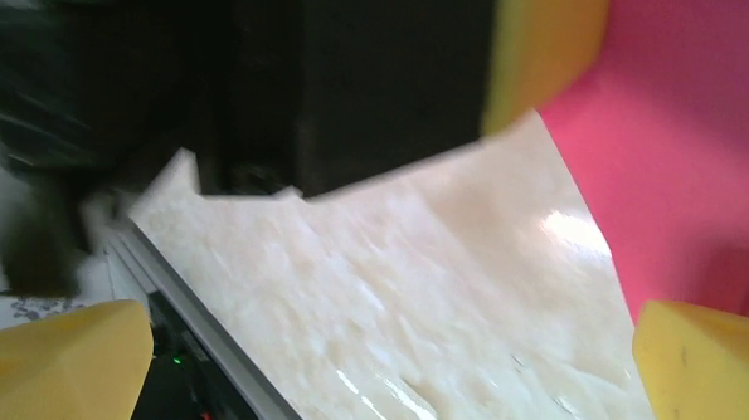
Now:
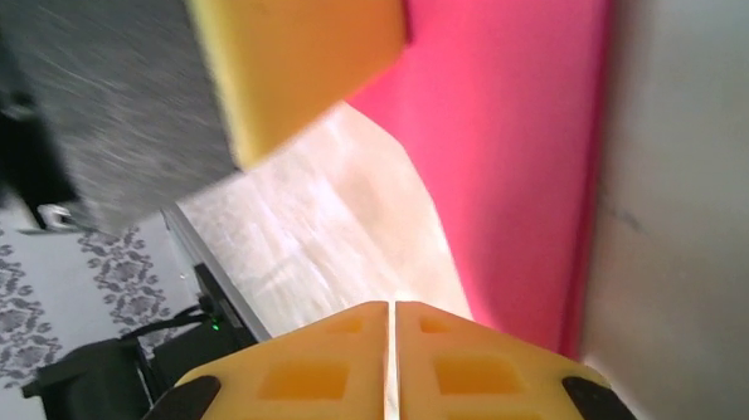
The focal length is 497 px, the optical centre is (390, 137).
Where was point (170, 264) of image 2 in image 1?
[102, 294]
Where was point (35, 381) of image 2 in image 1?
out of view
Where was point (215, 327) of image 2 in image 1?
[176, 360]
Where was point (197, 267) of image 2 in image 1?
[151, 295]
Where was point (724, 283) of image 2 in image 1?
out of view
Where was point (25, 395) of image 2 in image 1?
out of view
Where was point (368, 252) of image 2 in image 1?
[459, 267]
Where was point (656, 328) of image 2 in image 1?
out of view
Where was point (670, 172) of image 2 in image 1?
out of view
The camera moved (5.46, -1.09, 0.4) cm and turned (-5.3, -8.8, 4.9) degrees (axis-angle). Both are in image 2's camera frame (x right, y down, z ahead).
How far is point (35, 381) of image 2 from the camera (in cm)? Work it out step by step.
In image 1: out of view, so can't triangulate
Estimated depth ≈ 32.7 cm
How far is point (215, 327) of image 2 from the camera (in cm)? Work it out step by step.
In image 1: (176, 360)
Lens distortion: small
Without the rotation = (176, 360) rotated by (5.3, 8.8, -4.9) degrees = (283, 310)
Shift in x = 283 - 215 = 68 px
Pixels from centre = 283 - 390 = -107 px
Depth = (focal length * move right - pixels from centre * move ahead) / shift = (497 * 5.46 - (-107) * 0.4) / 68 = (2713.62 - (-42.8)) / 68 = 2756.42 / 68 = 40.5 cm
